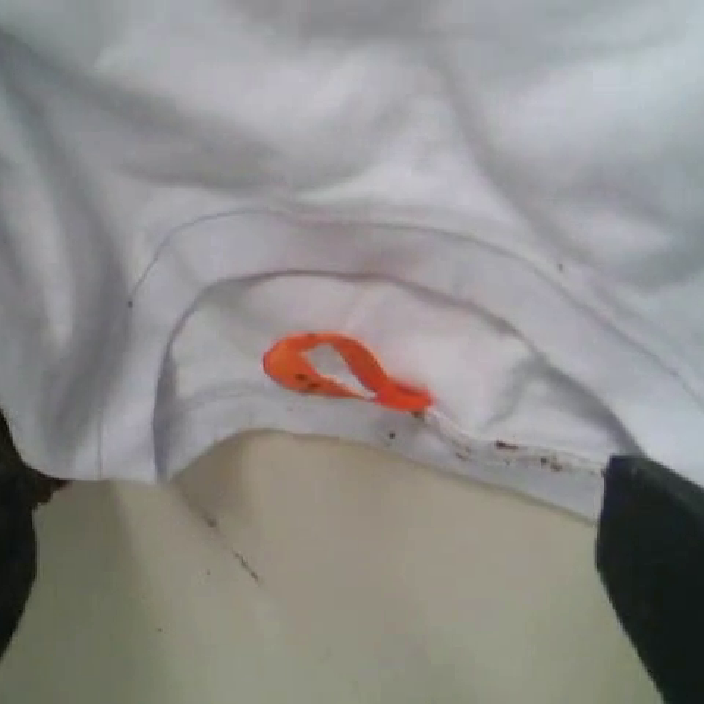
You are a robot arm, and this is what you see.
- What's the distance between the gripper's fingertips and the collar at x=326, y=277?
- 9.4 centimeters
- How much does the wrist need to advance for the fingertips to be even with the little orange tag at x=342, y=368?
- 9.2 centimeters
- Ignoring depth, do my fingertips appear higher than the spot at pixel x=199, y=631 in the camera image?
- yes
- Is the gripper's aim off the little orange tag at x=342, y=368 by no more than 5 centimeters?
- yes
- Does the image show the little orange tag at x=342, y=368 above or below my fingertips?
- above
